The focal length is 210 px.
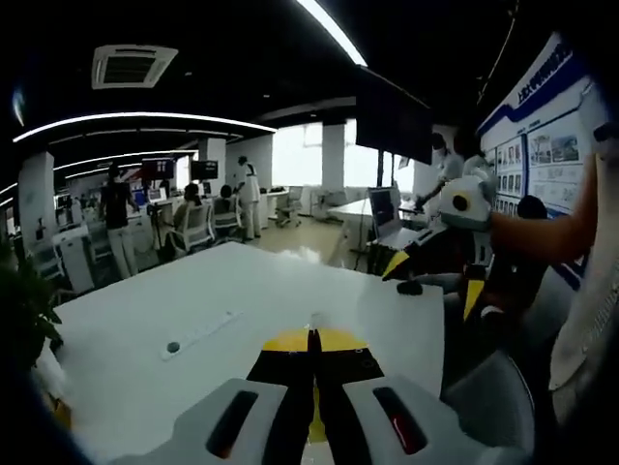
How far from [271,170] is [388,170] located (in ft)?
10.847

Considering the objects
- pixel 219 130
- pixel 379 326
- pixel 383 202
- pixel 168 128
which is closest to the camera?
pixel 379 326

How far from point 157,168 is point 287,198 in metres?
3.171

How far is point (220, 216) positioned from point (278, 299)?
9.005ft

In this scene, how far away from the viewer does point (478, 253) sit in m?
0.195

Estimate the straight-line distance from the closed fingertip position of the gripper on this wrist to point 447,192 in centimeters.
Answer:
22.5

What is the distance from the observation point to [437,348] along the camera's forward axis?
390 mm

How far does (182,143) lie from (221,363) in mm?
7559

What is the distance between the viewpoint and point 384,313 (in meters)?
0.563

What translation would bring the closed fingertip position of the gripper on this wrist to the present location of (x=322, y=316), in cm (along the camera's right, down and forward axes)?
(2.8, 19.4, 44.1)

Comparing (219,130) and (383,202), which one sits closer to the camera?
(383,202)

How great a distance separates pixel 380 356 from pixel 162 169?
3.594m

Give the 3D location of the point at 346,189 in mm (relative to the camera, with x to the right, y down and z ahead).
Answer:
(791, -1039, 4822)

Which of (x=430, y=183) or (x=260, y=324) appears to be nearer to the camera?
(x=260, y=324)

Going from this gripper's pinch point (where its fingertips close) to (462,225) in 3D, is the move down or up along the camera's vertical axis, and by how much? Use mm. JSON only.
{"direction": "up", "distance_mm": 60}

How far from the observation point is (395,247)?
81.2cm

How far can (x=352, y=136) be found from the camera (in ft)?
15.475

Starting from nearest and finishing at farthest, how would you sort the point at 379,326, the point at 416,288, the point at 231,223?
the point at 379,326, the point at 416,288, the point at 231,223

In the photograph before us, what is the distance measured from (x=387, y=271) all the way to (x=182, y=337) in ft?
1.763

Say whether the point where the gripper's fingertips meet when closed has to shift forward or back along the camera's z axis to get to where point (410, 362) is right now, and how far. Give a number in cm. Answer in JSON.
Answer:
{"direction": "forward", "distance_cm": 24.1}

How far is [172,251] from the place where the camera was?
2466mm

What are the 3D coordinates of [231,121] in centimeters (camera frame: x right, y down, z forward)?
(-196.4, -264.6, 409.8)

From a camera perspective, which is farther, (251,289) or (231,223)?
(231,223)

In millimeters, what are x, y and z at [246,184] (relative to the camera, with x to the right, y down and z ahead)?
(-1203, -852, 3437)

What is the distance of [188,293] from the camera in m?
0.636

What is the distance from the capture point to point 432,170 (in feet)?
12.656

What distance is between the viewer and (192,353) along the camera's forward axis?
37.6 cm
